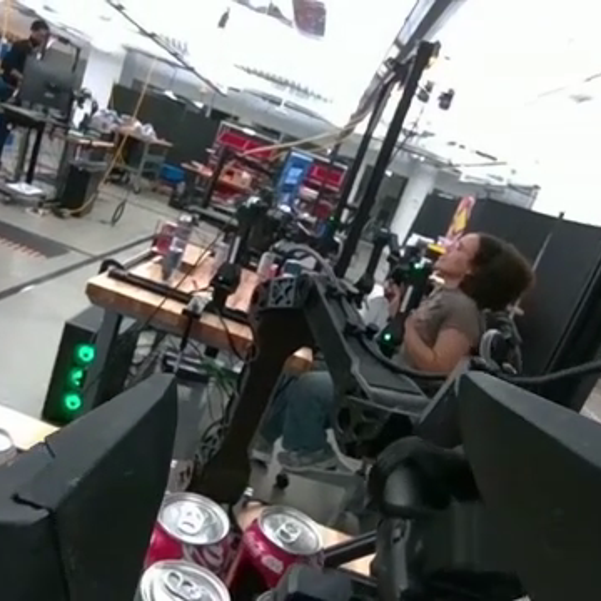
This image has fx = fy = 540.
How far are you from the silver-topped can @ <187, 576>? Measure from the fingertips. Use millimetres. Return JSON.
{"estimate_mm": 278}
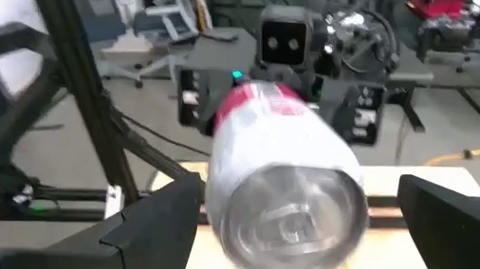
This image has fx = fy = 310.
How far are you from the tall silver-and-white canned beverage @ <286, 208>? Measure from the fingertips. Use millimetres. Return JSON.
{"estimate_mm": 11}
